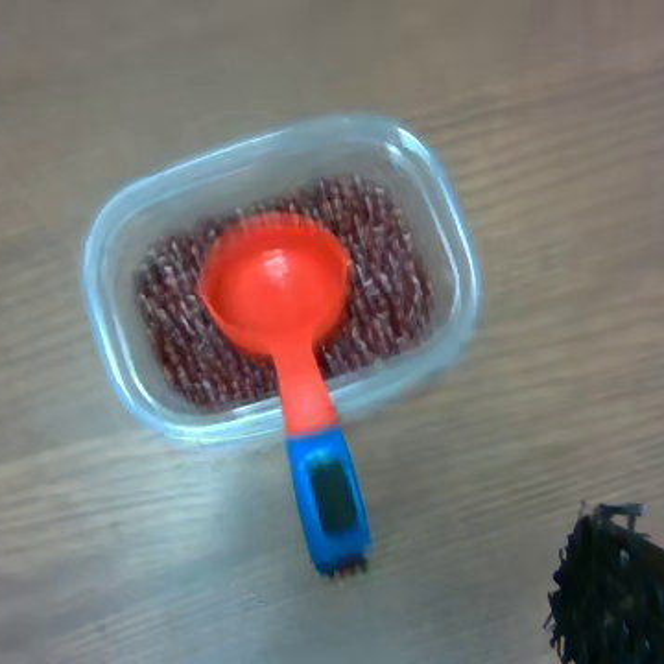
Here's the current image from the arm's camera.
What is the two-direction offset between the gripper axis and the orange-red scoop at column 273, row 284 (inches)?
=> 0.1 inches to the left, 1.1 inches down.
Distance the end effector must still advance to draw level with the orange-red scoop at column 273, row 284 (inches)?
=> 7.7 inches.
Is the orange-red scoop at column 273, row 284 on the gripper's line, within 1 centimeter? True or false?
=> False.
